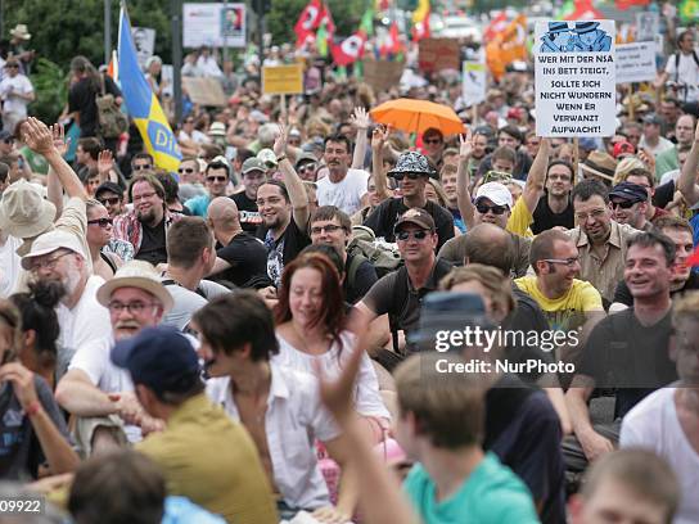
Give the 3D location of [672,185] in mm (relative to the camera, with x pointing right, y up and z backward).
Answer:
(3025, 716, -14883)

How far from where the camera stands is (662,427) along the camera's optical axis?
225 inches

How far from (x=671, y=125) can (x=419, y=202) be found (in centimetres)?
1265

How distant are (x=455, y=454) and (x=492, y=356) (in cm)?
117

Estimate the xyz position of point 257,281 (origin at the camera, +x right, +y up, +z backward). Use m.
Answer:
(-0.61, -0.13, -10.64)

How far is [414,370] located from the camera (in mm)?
4824

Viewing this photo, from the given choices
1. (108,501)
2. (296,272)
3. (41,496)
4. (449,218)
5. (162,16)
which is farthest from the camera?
(162,16)

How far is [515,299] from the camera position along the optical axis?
24.1 ft

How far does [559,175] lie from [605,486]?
8.65m

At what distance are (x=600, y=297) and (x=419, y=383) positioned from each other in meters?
4.41

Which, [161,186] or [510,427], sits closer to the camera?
[510,427]

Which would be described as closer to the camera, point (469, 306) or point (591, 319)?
point (469, 306)

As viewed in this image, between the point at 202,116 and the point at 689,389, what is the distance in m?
21.2

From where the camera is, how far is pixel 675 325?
6117 mm

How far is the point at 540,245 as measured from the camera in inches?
339

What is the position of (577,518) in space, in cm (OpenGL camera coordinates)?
(65, -73, -455)

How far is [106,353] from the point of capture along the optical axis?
22.3ft

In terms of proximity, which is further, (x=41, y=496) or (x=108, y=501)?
(x=41, y=496)

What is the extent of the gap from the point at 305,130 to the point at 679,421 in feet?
62.9

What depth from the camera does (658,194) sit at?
14758mm

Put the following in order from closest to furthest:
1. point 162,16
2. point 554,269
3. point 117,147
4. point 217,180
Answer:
point 554,269 → point 217,180 → point 117,147 → point 162,16

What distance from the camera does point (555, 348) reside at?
292 inches

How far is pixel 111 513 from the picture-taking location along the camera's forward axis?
4.32 meters
